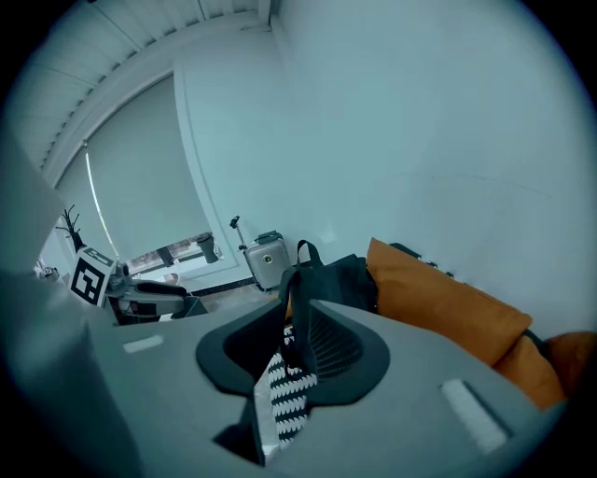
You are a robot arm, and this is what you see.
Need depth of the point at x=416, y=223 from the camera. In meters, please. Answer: 0.449 meters, roughly.
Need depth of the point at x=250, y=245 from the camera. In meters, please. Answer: 1.215 meters, roughly.
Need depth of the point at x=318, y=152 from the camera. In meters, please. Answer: 1.074 meters, roughly.
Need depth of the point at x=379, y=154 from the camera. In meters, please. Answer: 0.523 meters, roughly.
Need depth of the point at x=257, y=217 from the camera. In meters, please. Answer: 1.338 meters, roughly.
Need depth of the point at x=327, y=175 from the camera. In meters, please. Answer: 1.071 meters, roughly.
